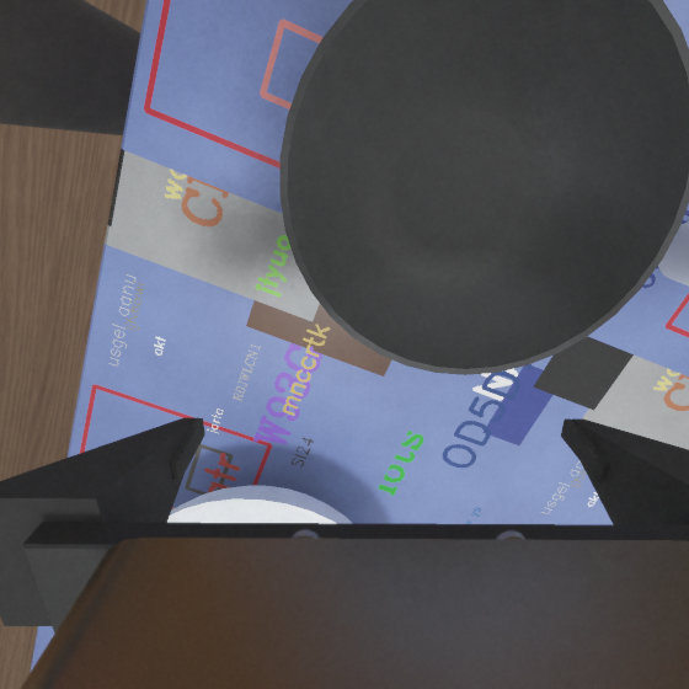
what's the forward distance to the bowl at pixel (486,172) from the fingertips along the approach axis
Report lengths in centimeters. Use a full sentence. Depth-wise, along the approach, the bowl at pixel (486,172) lies in front of the fingers by 10.9 cm.
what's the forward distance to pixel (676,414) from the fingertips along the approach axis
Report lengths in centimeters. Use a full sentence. Depth-wise, along the approach, pixel (676,414) lies in front of the fingers by 11.3 cm.
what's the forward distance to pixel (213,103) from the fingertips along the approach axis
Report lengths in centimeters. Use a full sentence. Depth-wise, along the approach, pixel (213,103) lies in front of the fingers by 11.5 cm.
